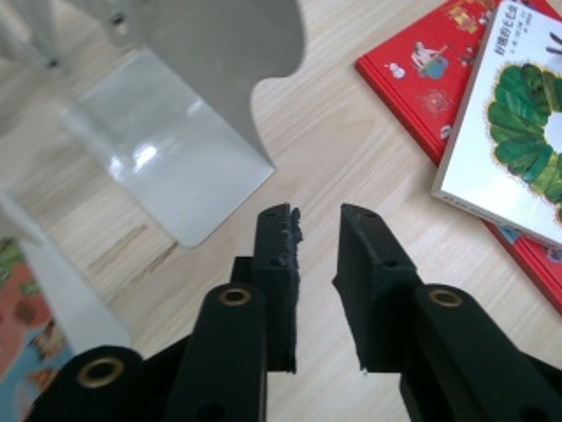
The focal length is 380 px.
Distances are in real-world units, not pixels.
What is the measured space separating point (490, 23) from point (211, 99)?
0.743 ft

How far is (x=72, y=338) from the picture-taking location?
0.23 meters

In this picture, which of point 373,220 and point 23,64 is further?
point 23,64

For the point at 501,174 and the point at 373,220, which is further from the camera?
the point at 501,174

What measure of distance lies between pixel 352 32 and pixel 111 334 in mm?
284

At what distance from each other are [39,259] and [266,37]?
0.20 metres

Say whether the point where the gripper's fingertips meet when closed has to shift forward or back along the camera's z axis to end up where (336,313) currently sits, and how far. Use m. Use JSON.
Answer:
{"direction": "forward", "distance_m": 0.143}

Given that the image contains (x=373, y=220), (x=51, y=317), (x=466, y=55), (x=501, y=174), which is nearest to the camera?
(x=373, y=220)

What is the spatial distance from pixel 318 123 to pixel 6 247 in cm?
22.1

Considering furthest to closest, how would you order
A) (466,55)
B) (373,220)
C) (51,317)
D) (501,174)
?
(466,55), (501,174), (51,317), (373,220)

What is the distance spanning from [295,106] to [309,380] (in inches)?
7.60

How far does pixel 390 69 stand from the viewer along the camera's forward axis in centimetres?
29.0

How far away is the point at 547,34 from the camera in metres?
0.30

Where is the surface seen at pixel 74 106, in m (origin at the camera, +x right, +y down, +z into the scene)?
(-0.146, -0.074, 0.269)

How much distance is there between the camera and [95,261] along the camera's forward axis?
0.817 feet

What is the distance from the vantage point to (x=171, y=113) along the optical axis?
0.28m

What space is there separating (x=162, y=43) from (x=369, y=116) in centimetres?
15.7

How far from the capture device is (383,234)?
0.09 m

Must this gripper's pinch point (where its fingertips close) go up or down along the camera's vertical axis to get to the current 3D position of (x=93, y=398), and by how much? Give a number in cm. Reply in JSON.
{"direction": "down", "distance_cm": 1.8}

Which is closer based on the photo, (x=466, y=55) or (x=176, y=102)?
(x=176, y=102)

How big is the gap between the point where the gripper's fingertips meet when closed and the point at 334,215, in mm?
160

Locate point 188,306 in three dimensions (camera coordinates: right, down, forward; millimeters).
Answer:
(-60, 62, 249)

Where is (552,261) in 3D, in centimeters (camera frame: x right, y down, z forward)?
(19.3, 3.6, 26.7)

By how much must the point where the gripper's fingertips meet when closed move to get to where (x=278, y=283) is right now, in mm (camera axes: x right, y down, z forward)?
(-11, 7, -36)

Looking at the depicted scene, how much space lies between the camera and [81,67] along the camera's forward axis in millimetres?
276

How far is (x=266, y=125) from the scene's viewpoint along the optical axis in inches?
11.09

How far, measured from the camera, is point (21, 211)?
0.25 m
